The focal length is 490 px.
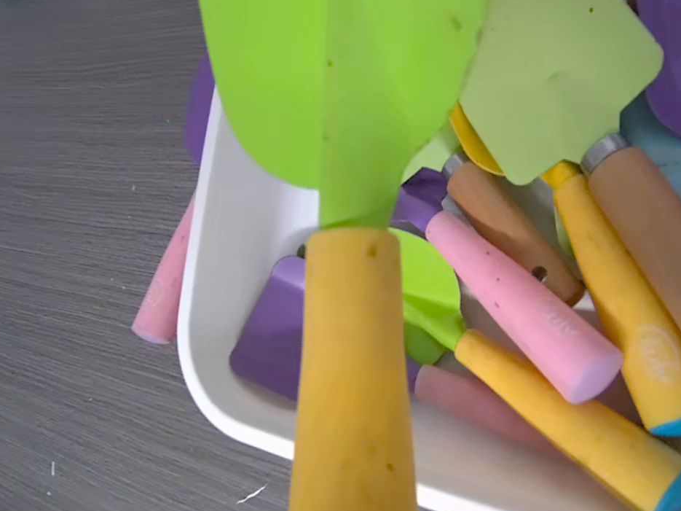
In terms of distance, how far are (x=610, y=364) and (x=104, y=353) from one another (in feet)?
1.151

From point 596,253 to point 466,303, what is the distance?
70mm

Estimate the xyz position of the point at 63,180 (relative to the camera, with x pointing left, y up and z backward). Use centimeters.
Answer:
(24.0, 5.9, -44.3)

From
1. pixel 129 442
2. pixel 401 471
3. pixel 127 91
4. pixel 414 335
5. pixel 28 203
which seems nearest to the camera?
pixel 401 471

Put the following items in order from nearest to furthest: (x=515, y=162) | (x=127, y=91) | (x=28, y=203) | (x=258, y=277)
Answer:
(x=515, y=162) → (x=258, y=277) → (x=127, y=91) → (x=28, y=203)

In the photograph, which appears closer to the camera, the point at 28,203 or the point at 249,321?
the point at 249,321

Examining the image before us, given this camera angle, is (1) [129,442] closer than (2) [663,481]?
No

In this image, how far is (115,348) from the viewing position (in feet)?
1.232

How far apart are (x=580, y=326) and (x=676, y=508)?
2.54 inches

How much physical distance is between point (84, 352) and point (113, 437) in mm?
71

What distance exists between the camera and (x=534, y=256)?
209 mm

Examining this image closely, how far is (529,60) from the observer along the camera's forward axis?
0.214 meters

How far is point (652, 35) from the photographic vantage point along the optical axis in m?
0.194

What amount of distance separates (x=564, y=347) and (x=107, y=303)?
0.340 meters

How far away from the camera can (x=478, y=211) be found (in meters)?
0.227

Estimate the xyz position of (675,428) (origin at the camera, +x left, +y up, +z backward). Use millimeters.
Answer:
(-117, -56, -161)

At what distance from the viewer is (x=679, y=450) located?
0.168 m

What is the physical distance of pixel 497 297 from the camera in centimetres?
19.8

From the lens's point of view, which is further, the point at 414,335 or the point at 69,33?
the point at 69,33

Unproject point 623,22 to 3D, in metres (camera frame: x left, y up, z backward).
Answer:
(-0.112, 0.085, -0.197)

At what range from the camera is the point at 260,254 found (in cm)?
27.5

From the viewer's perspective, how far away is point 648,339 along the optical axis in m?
0.168

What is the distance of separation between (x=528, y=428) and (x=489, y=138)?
122mm
